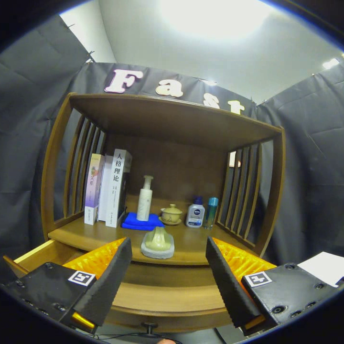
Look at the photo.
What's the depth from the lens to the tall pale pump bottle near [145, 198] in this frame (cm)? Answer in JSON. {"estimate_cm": 51.6}
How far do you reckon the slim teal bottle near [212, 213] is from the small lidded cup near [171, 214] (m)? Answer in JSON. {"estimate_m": 0.152}
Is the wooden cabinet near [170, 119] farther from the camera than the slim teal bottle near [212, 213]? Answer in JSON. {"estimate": false}
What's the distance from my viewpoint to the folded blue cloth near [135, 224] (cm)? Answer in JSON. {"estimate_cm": 45.1}
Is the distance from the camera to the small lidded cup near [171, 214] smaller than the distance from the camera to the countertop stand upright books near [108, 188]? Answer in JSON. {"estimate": false}
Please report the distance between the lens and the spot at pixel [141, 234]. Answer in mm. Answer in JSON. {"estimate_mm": 413}
